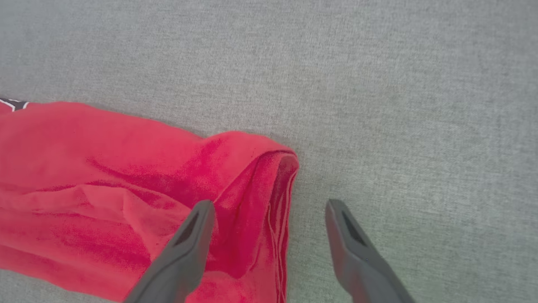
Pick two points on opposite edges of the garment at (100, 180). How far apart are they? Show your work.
True size ≈ 12.1 cm
Edge pixels: (81, 291), (113, 113)
Size in pixels = √((113 - 81)² + (291 - 113)²) = 181 px
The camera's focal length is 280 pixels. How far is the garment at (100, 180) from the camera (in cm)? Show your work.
Distance from the camera = focal length × true size / size in pixels = 280 × 12.1 / 181 = 18.7 cm
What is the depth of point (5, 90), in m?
0.258
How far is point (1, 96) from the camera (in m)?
0.256
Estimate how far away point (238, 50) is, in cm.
20.3
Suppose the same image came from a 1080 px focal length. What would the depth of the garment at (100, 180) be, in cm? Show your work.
Distance from the camera = focal length × true size / size in pixels = 1080 × 12.1 / 181 = 72.2 cm
